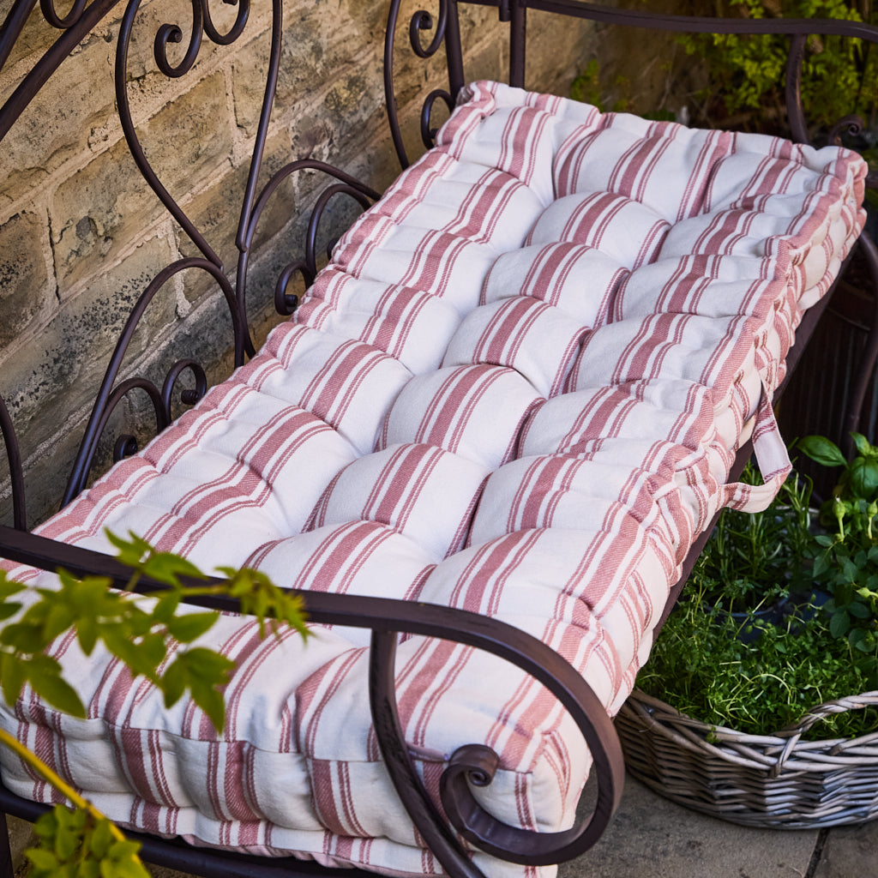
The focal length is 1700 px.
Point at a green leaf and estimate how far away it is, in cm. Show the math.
Position in the image: (53, 688)
Edges: (29, 662), (83, 718)
Size in pixels = √((83 - 29)² + (718 - 662)²) = 78 px
Actual size ≈ 4.9 cm
Distance = focal length × actual size / size in pixels = 1700 × 4.9 / 78 = 106.8 cm
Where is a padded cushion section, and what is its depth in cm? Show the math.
Position in the image: (559, 496)
Edges: (478, 507), (647, 487)
Size in pixels = √((647 - 478)² + (507 - 487)²) = 170 px
Actual size ≈ 15.8 cm
Distance = focal length × actual size / size in pixels = 1700 × 15.8 / 170 = 158.0 cm
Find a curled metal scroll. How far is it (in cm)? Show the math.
Position in the image: (144, 385)
Edges: (62, 504), (218, 267)
Size in pixels = √((218 - 62)² + (504 - 267)²) = 284 px
Actual size ≈ 29.4 cm
Distance = focal length × actual size / size in pixels = 1700 × 29.4 / 284 = 176.0 cm
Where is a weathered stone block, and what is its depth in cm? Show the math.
Position in the image: (125, 193)
Edges: (56, 261), (224, 97)
Size in pixels = √((224 - 56)² + (261 - 97)²) = 235 px
Actual size ≈ 25.4 cm
Distance = focal length × actual size / size in pixels = 1700 × 25.4 / 235 = 183.7 cm
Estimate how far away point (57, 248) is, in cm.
174.0
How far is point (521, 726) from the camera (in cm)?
134.5
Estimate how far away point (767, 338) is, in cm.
175.5
